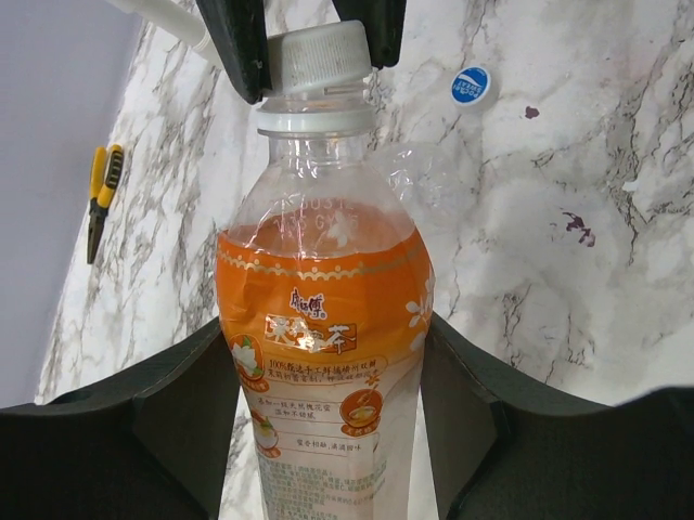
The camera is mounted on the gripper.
Query: which one closer to camera, the orange label or the whitish round plastic cap seen at (473, 87)? Answer in JSON.
Result: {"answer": "orange label"}
Query: Tell me if the whitish round plastic cap seen at (473, 87) would slide into a 1.6 centimeters opening without touching the sides. Answer in JSON.
Result: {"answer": false}
Query: Let me know the depth of the bottle seen at (326, 275). Measure in cm. No need to be exact. Answer in JSON.
Result: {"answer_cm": 10}
